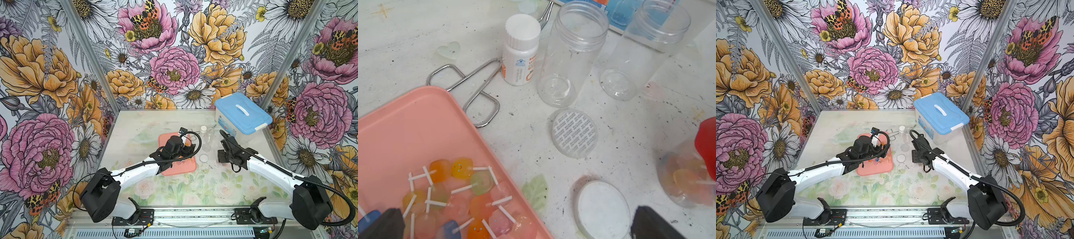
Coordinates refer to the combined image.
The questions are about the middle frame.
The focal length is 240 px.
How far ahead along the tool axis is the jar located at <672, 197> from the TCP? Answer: 118 millimeters
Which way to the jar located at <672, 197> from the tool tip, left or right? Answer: Right
